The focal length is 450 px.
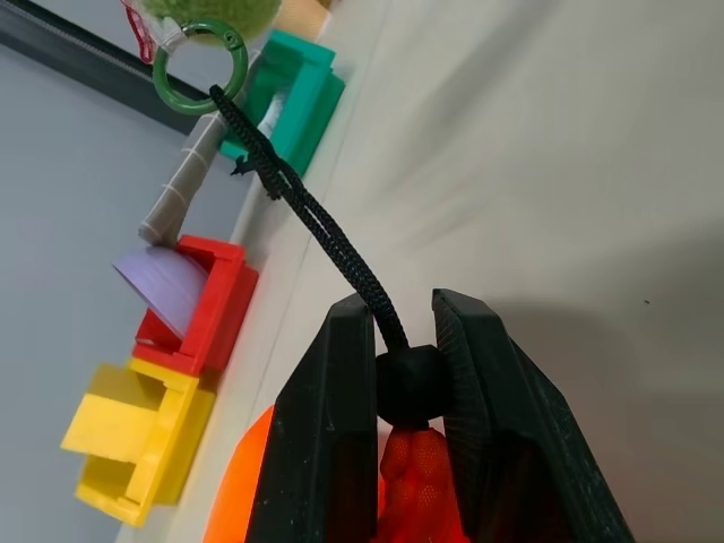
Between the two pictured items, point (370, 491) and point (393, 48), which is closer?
point (370, 491)

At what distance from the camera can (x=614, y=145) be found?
0.385 feet

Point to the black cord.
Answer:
[306,215]

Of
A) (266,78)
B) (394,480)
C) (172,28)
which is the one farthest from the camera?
(266,78)

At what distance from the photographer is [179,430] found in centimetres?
37.1

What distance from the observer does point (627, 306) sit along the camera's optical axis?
97 millimetres

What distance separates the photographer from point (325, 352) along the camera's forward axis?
2.99 inches

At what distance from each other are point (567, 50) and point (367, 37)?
11.75 inches

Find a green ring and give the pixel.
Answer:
[199, 79]

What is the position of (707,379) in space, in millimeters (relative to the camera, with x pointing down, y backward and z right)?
(19, -79, 62)

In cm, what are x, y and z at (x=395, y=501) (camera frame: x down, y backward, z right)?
(4.1, -8.0, 0.6)

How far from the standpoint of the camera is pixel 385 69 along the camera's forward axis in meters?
0.325

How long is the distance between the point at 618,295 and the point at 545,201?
0.041 m

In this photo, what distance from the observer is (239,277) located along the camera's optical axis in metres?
0.406

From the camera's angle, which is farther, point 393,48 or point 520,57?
point 393,48

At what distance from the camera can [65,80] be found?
85.2 cm

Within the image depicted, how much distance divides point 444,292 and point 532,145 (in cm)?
7.5

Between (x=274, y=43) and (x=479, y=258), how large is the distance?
0.342 m

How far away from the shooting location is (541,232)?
12.8cm
